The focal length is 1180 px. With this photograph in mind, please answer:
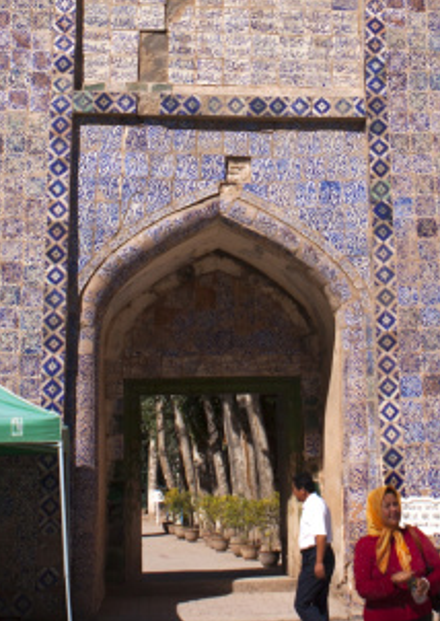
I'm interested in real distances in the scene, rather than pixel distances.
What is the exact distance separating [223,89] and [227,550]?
12.2 meters

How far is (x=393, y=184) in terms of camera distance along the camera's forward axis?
452 inches

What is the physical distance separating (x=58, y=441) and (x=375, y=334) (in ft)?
12.5

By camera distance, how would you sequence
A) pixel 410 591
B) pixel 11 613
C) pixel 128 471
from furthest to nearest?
pixel 128 471 > pixel 11 613 > pixel 410 591

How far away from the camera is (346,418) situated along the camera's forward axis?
11.3 metres

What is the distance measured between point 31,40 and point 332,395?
15.4 feet

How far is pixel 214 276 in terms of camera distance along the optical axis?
43.0 ft

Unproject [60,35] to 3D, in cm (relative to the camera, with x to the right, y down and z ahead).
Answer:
(-156, -268, 1140)

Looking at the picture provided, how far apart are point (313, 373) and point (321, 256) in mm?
2127

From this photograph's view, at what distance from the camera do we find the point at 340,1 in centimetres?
1179

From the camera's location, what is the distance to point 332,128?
11615 mm

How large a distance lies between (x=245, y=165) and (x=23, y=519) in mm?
3879

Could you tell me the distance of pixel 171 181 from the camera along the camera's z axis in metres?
11.4

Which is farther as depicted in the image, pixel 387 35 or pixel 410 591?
pixel 387 35

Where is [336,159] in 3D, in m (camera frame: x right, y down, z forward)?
(1.14, -1.49, 11.56)

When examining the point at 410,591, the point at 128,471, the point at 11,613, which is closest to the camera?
the point at 410,591

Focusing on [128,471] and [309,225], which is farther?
[128,471]

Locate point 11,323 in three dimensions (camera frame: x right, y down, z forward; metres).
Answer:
(-1.91, 0.11, 10.93)

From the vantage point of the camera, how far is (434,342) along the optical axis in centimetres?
1129

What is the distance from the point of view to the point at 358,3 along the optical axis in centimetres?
1180

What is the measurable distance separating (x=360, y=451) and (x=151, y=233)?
2837mm

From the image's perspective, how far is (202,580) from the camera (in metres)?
15.3

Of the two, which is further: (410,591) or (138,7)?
(138,7)
